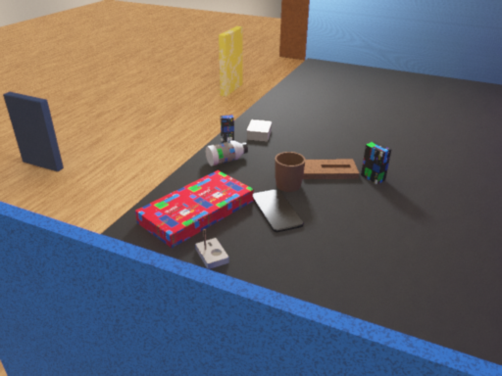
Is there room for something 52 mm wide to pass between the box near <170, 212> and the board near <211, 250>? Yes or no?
No.

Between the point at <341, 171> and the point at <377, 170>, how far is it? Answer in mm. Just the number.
90

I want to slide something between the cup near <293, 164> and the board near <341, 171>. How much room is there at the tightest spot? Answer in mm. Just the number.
16

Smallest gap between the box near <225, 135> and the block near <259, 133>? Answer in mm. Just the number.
71

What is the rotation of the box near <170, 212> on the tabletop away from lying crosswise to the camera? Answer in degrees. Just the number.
46

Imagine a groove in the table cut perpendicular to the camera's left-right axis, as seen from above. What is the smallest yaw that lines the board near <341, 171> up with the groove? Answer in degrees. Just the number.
88

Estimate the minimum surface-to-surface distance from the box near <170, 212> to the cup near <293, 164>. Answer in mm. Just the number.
78

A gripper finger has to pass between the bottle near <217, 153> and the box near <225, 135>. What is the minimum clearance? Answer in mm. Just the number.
13

